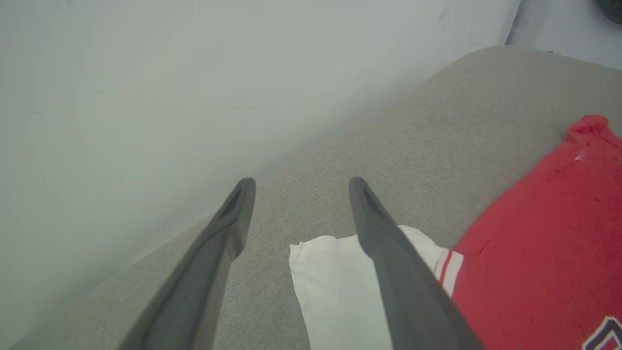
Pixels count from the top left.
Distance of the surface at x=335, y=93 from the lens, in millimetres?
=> 543 mm
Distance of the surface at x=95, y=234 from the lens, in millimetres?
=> 404 mm
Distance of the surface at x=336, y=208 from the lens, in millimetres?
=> 281 mm
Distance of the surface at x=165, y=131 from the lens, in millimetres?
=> 383 mm
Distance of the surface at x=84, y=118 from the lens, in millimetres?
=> 315 mm
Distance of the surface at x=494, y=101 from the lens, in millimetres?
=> 366 mm
